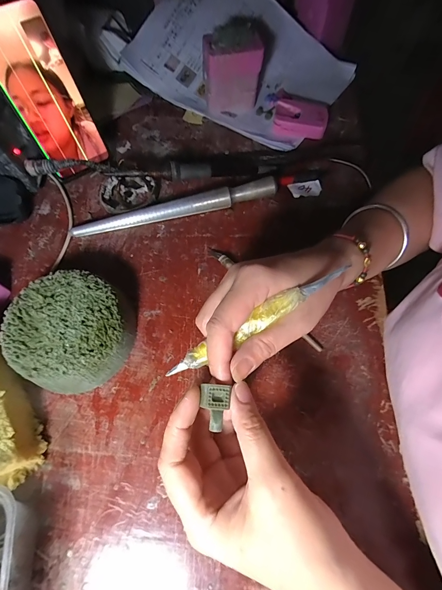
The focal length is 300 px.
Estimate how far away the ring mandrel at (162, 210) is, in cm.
34.5
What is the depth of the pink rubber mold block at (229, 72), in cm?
39.6
